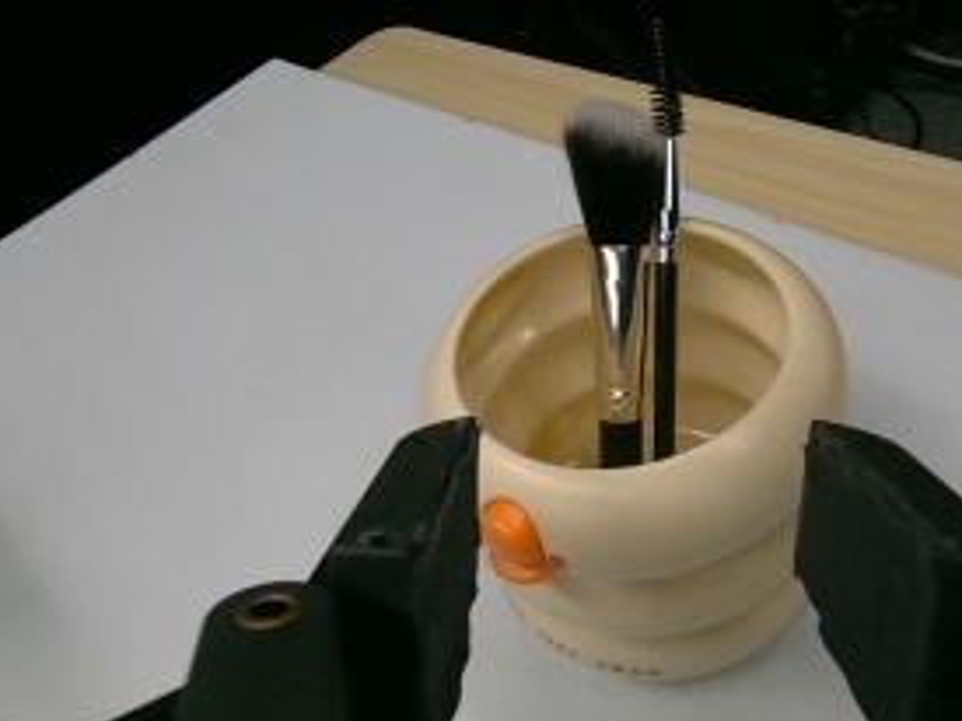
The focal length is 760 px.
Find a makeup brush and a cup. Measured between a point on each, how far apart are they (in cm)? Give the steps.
Makeup brush: pixel (613, 148), depth ≈ 18.1 cm
Cup: pixel (641, 551), depth ≈ 15.8 cm
Difference in the image plane ≈ 9.2 cm
Depth difference = 18.1 − 15.8 = 2.3 cm
Straight-line distance = √(difference in the image plane² + depth difference²) = √(9.2² + 2.3²) = 9.5 cm
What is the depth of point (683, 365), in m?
0.240
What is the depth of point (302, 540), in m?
0.282
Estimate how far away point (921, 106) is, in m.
1.488
